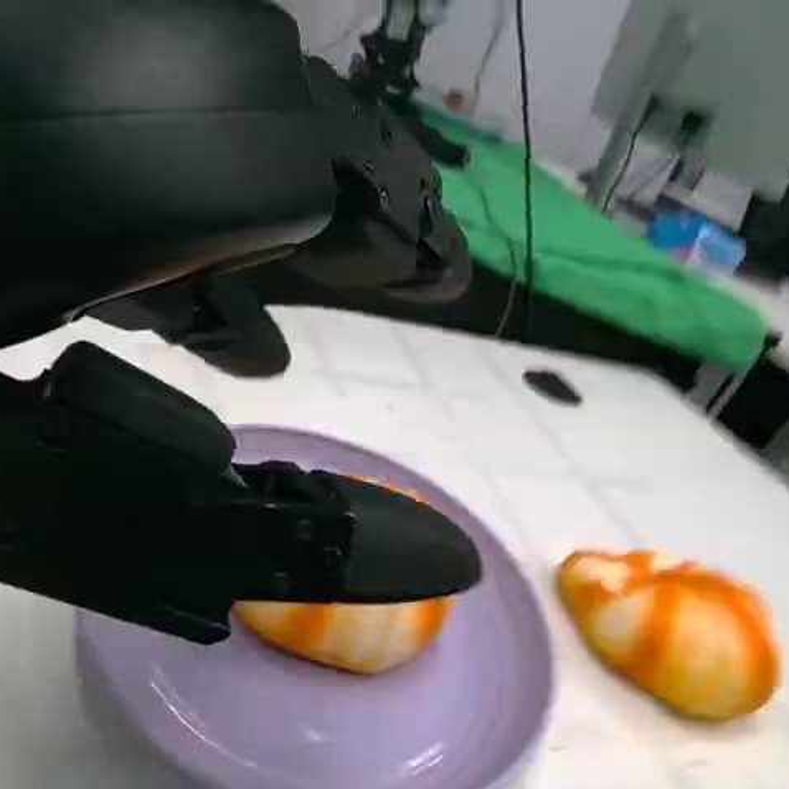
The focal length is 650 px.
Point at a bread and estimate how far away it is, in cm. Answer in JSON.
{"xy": [347, 631], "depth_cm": 24.3}
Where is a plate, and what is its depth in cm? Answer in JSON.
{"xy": [467, 710], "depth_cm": 25.6}
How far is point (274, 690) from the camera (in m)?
0.239
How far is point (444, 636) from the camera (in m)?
0.288
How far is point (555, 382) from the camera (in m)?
0.594
